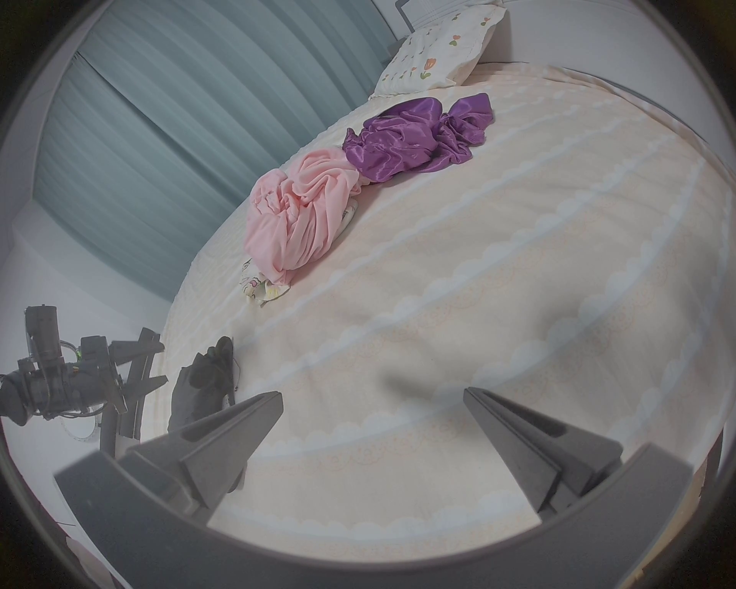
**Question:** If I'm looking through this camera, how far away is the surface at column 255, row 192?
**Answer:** Roughly 31.0 cm

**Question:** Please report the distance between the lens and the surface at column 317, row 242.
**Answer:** Roughly 23.7 cm

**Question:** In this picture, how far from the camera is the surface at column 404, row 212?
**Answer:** Roughly 22.3 cm

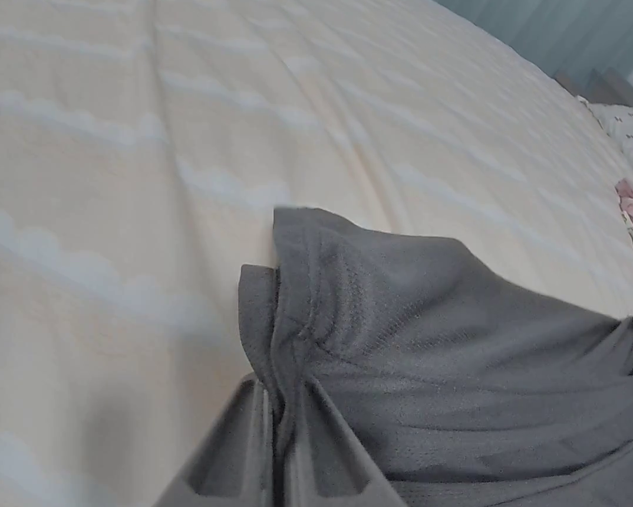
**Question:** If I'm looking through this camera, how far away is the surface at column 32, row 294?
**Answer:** Roughly 8.4 cm

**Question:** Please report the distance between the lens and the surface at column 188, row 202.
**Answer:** Roughly 12.9 cm

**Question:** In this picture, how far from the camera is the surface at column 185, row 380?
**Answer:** Roughly 9.8 cm

